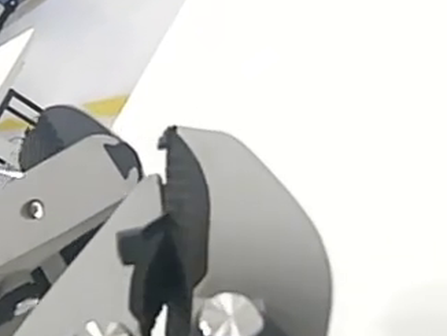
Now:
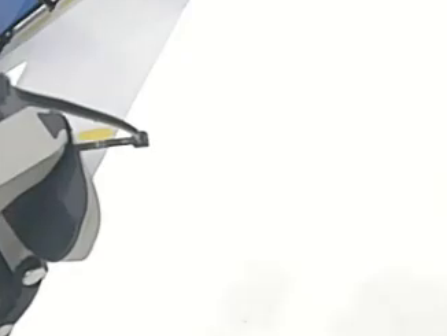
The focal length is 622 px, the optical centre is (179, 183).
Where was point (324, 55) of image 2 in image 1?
[349, 21]
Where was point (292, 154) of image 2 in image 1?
[313, 122]
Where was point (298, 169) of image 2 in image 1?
[319, 138]
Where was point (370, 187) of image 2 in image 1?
[398, 156]
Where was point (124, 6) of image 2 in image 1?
out of view
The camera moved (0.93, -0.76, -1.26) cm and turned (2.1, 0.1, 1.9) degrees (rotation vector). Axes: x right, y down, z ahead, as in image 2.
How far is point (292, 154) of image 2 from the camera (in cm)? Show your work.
Same point in image 1: (313, 122)
Lens distortion: small
With the camera's turn undone = (313, 122) rotated by (-2.1, -0.1, -1.9) degrees = (310, 141)
Parallax in x = 310 − 292 = 18 px
Pixels from centre = 310 − 179 = 131 px
Depth = (focal length × move right − pixels from centre × move ahead) / parallax = (622 × 0.93 − 131 × (-1.26)) / 18 = (578.46 − (-165.06)) / 18 = 743.52 / 18 = 41.3 cm
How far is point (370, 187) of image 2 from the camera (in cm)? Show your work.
Same point in image 1: (398, 156)
Lens distortion: small
With the camera's turn undone = (398, 156) rotated by (-2.1, -0.1, -1.9) degrees = (396, 172)
Parallax in x = 396 − 370 = 26 px
Pixels from centre = 396 − 179 = 217 px
Depth = (focal length × move right − pixels from centre × move ahead) / parallax = (622 × 0.93 − 217 × (-1.26)) / 26 = (578.46 − (-273.42)) / 26 = 851.88 / 26 = 32.8 cm
